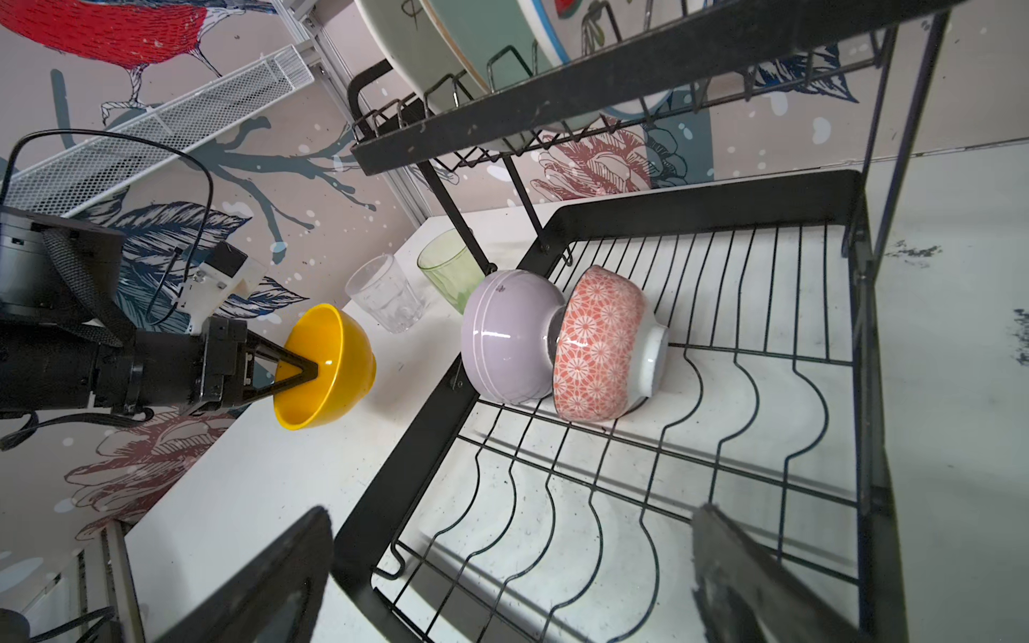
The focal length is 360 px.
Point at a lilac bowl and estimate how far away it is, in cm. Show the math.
Position in the image: (516, 302)
Endpoints: (500, 401), (519, 270)
Size in the image = sqrt((519 - 500)**2 + (401 - 270)**2) = 132 px
Actual size ~ 10.3 cm
Depth = focal length * actual size / size in the image = 360 * 10.3 / 132 = 28.1 cm
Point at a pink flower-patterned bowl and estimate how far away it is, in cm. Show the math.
Position in the image: (612, 342)
Endpoints: (600, 420), (622, 277)
Size in the image = sqrt((622 - 600)**2 + (420 - 277)**2) = 145 px
Actual size ~ 9.4 cm
Depth = focal length * actual size / size in the image = 360 * 9.4 / 145 = 23.3 cm
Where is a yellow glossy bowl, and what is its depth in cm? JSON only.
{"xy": [327, 338], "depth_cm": 38.4}
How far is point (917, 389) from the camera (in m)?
0.231
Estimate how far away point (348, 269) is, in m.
0.784
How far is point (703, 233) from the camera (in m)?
0.395
